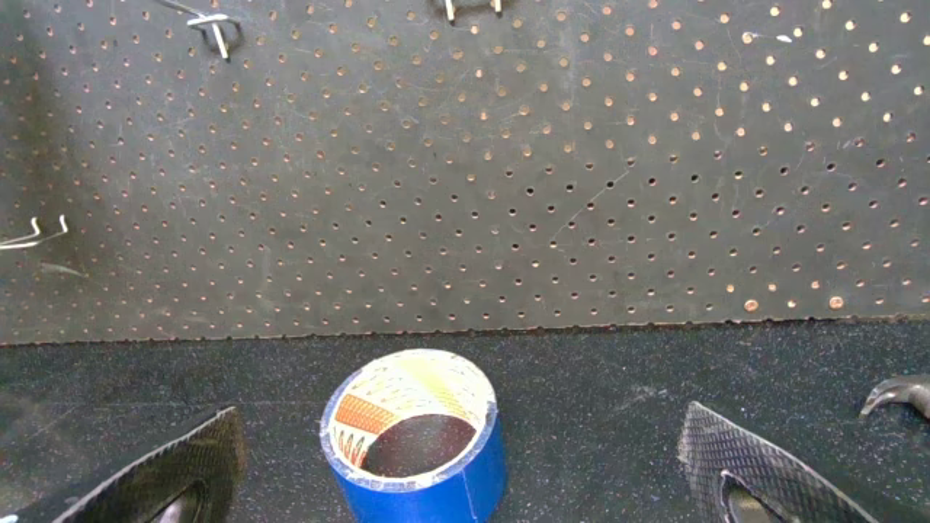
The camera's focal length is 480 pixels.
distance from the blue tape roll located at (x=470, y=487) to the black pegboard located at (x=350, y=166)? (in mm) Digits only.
218
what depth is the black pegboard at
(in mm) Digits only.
327
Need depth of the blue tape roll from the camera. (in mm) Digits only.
214
